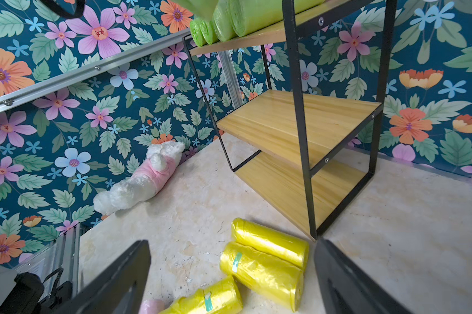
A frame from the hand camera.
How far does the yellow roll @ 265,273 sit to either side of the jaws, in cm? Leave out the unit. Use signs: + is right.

+5.9

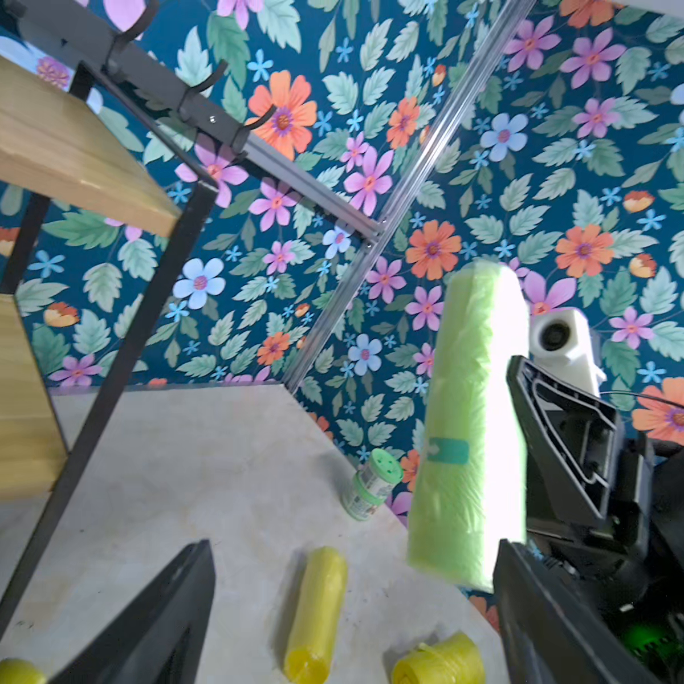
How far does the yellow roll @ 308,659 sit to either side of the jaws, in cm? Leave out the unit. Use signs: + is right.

-5.4

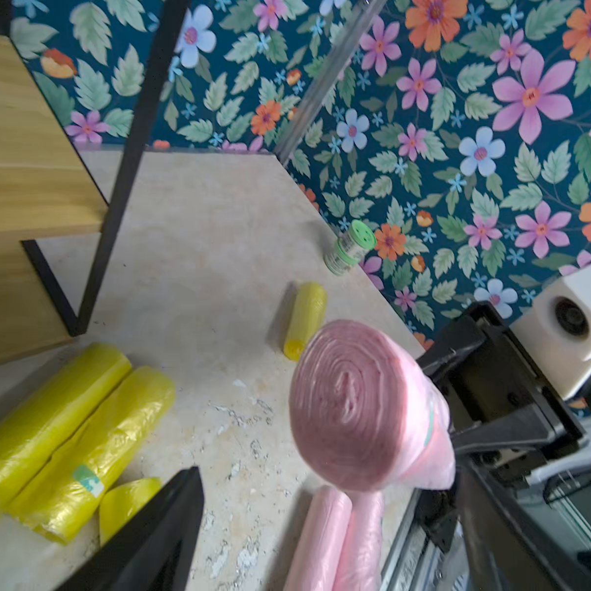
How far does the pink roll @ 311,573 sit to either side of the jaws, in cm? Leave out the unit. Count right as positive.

-2.6

